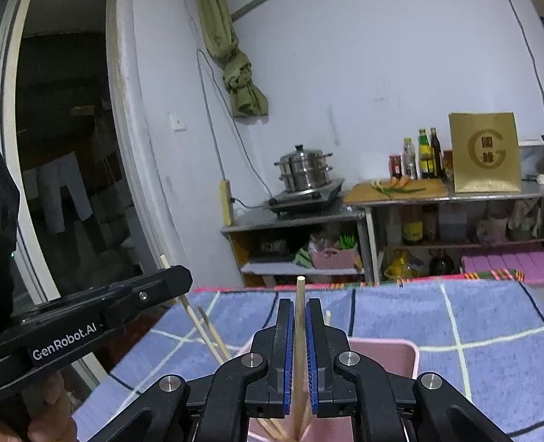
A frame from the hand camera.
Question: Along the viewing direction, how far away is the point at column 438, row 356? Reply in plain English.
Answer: From the lens, the point at column 438, row 356 is about 267 millimetres away.

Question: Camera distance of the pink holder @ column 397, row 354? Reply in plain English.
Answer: The camera sees the pink holder @ column 397, row 354 at a depth of 170 millimetres.

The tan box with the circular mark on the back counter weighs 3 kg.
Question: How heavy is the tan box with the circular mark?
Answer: It weighs 3 kg.

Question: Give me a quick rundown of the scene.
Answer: A black gripper is reaching over a table with a blue checked cloth, where a pink container holds some long wooden sticks. Behind it is a kitchen-like counter with a metal pot, bottles and a tan box with a circular mark, against a pale wall. A green cloth hangs up high and some clothes hang in the darker area at left.

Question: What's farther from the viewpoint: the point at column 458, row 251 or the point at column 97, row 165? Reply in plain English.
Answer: Between the point at column 458, row 251 and the point at column 97, row 165, the one lying at greater depth is the point at column 97, row 165.

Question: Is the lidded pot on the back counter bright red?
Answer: No, it's silver metal.

